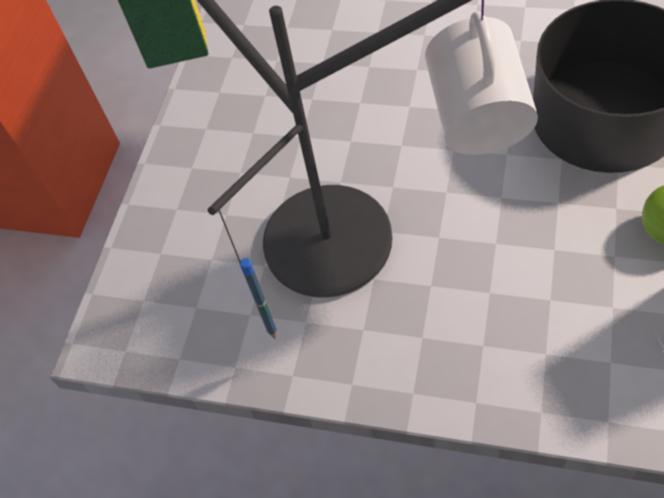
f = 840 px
distance the mug at (480,86) to the pencil at (258,296):
25.9 cm.
estimated depth of the pencil at (258,296):
73.0 cm.
the mug at (480,86) range from camera:
69.0 cm.
3D distance between the spot at pixel (182,106) and the spot at pixel (154,77):
101.7 cm.
real distance the spot at pixel (370,197) to the spot at pixel (333,22):
29.8 cm.
